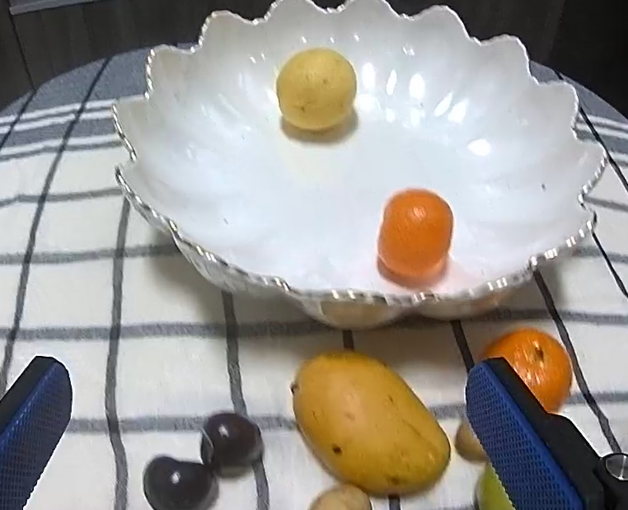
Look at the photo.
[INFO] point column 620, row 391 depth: 9.2 inches
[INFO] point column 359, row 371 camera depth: 8.1 inches
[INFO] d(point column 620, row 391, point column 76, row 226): 13.3 inches
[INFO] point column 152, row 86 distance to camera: 11.6 inches
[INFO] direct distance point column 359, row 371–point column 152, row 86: 8.5 inches
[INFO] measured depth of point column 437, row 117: 14.1 inches
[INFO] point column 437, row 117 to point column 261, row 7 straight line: 21.3 inches
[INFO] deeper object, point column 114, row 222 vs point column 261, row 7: point column 261, row 7
